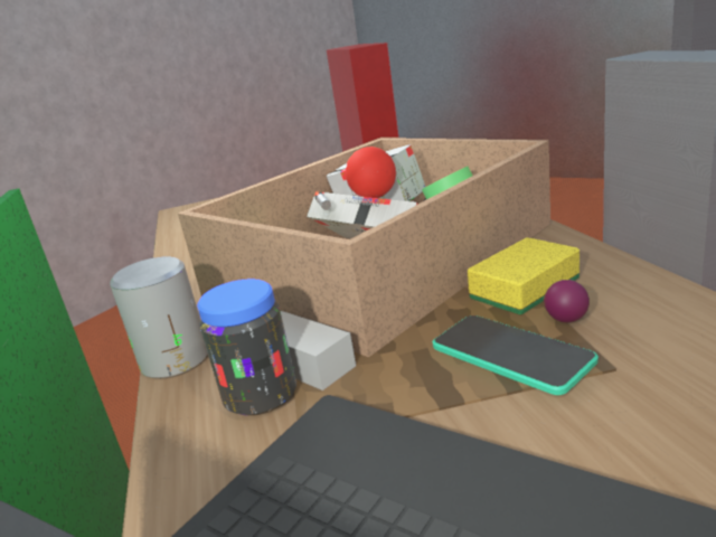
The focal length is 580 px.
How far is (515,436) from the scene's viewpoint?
1.449ft

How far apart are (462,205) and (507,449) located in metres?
0.32

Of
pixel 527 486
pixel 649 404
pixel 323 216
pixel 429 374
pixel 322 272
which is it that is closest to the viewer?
pixel 527 486

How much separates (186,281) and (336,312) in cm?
15.7

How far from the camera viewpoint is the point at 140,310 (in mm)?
564

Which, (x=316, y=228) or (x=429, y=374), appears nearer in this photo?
(x=429, y=374)

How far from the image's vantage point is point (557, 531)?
341 millimetres

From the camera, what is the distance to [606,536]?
0.33m

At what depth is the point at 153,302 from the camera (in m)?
0.56

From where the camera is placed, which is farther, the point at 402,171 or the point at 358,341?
the point at 402,171

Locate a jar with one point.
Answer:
[247,347]

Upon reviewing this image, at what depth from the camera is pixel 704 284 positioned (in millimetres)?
1727

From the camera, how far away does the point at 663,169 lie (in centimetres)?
175.4

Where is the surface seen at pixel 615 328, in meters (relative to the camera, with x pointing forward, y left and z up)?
(0.559, -0.249, -0.058)

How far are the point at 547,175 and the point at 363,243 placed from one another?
0.38 meters

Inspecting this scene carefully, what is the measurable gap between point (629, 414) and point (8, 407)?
0.85 m

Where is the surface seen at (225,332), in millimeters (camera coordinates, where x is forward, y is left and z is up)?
(475, 109, -53)

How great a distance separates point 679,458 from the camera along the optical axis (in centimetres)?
39.8

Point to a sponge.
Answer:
(523, 274)

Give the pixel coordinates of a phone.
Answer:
(517, 354)
